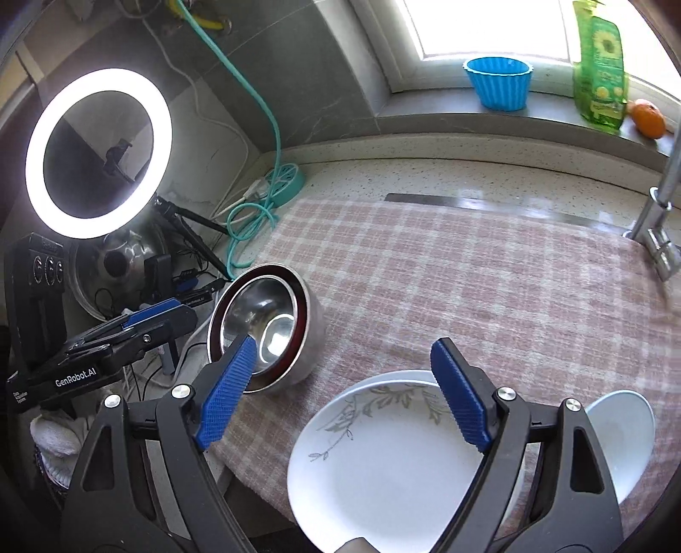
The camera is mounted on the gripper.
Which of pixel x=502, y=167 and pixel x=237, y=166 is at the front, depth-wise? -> Pixel x=502, y=167 is nearer.
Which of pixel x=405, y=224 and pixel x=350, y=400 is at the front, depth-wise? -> Pixel x=350, y=400 is nearer.
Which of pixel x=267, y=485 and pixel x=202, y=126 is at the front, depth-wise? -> Pixel x=267, y=485 is nearer.
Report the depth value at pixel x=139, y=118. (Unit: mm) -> The camera is 277mm from pixel x=139, y=118.
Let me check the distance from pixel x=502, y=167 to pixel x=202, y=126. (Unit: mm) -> About 624mm, straight-line.
